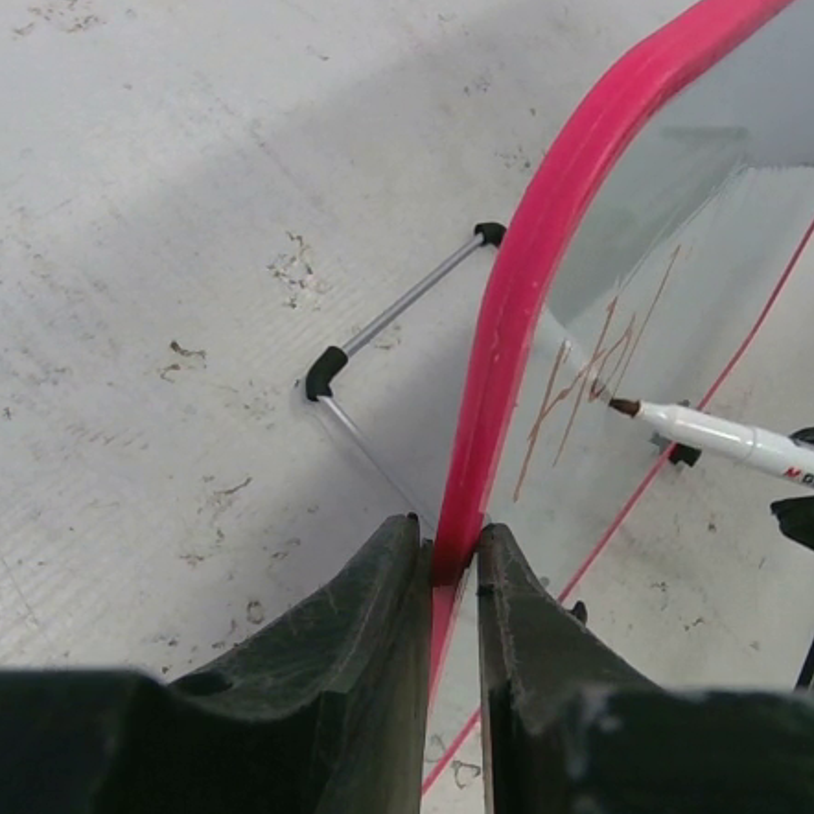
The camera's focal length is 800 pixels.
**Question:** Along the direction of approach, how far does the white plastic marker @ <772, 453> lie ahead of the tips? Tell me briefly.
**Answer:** Around 3.6 cm forward.

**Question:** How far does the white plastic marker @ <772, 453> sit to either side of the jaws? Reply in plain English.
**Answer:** 7.4 cm right to line up with the white plastic marker @ <772, 453>.

